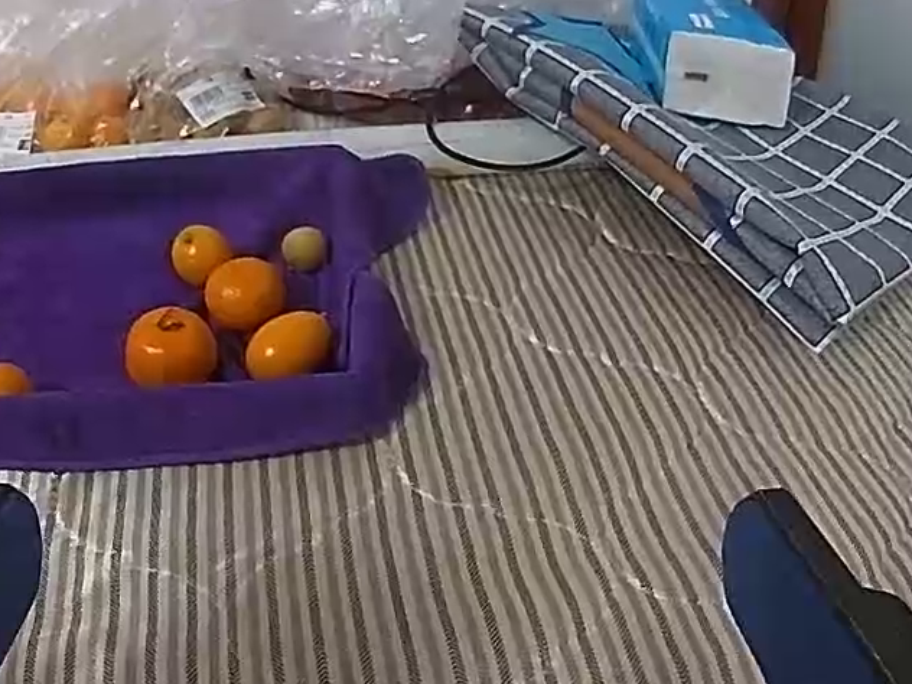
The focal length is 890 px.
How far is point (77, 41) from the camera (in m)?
0.627
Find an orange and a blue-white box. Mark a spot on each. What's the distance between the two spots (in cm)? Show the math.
Orange: at (168, 351), depth ≈ 39.0 cm
Blue-white box: at (713, 58), depth ≈ 52.9 cm
Offset in the image plane ≈ 34.9 cm
Depth offset = 52.9 - 39.0 = 13.9 cm
Distance = √(offset in the image plane² + depth offset²) = √(34.9² + 13.9²) = 37.6 cm
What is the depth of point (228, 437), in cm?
37.4
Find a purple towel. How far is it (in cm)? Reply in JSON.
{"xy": [64, 253], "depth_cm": 50.4}
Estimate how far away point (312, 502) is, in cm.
36.1
